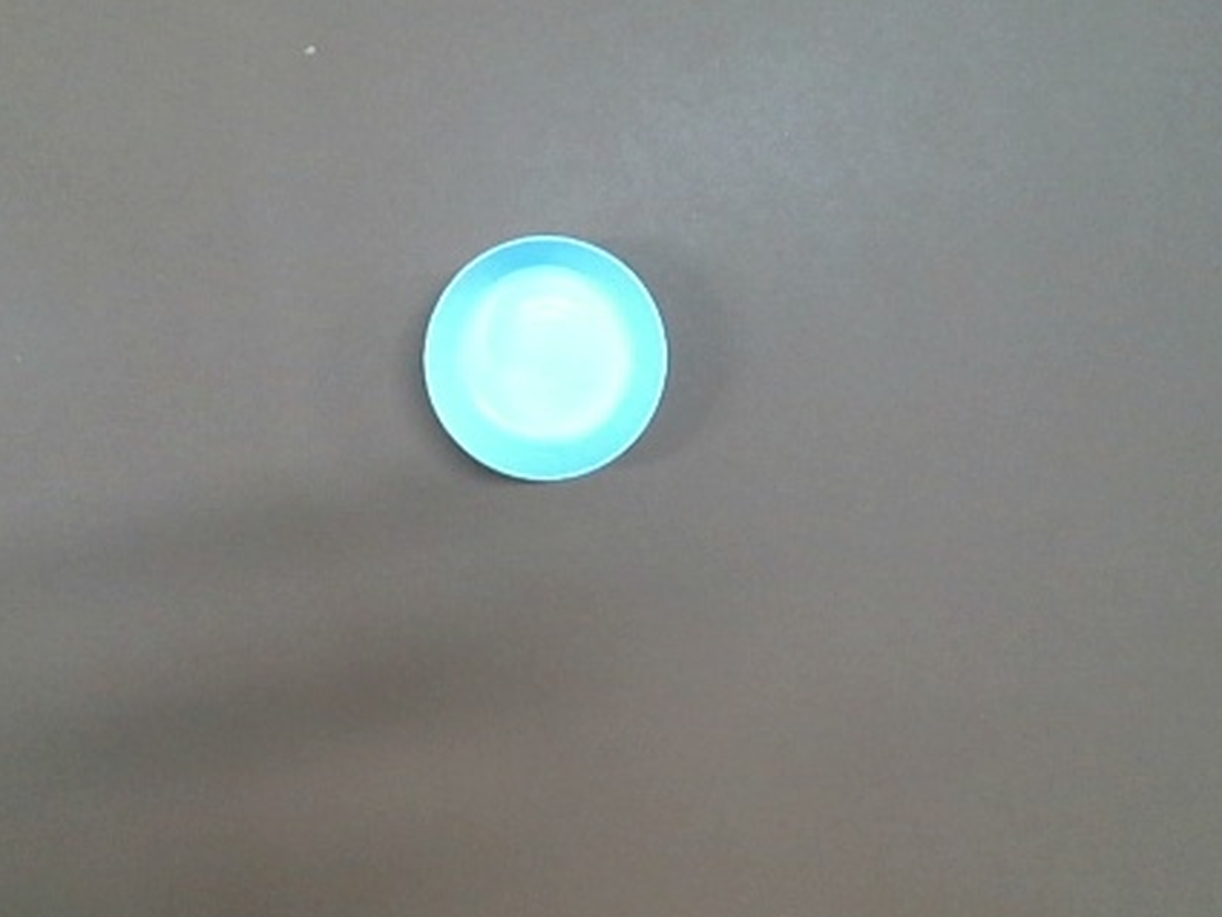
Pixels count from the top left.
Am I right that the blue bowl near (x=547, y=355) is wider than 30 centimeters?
No
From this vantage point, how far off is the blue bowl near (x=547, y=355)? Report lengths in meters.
Approximately 0.584 meters
